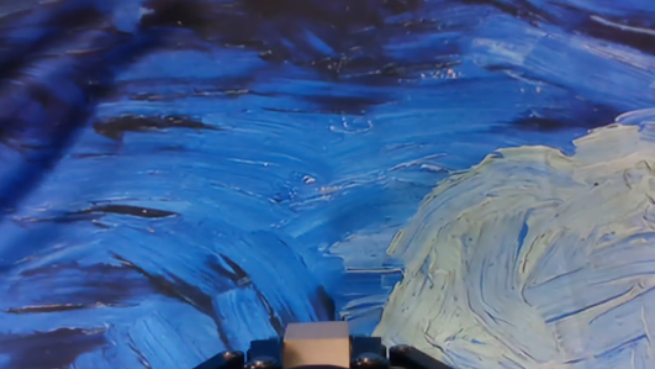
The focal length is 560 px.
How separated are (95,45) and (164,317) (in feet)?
0.503

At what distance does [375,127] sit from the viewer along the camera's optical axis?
0.305 meters

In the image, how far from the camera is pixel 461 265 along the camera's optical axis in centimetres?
30.4

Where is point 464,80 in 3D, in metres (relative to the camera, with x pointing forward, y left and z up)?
(0.304, -0.074, 0.056)

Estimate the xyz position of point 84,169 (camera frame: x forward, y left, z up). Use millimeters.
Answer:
(305, 133, 8)

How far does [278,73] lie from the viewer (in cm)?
30.5

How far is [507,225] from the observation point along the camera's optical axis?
30.4cm

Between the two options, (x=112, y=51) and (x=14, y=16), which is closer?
(x=14, y=16)

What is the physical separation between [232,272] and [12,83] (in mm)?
156

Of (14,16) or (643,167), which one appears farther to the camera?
(643,167)

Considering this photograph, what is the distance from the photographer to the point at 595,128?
30.4 cm

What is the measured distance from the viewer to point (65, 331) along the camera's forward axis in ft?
1.003

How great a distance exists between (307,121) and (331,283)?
0.090 metres

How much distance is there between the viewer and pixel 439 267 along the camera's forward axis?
305 millimetres

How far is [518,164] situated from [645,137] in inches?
2.74

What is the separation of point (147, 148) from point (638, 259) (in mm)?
274

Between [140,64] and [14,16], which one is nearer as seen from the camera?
[14,16]

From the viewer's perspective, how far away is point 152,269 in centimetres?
30.5

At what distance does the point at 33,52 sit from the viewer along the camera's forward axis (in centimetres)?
29.4

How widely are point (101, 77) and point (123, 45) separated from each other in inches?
0.84

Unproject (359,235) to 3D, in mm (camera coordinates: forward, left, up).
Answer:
(305, -18, -28)
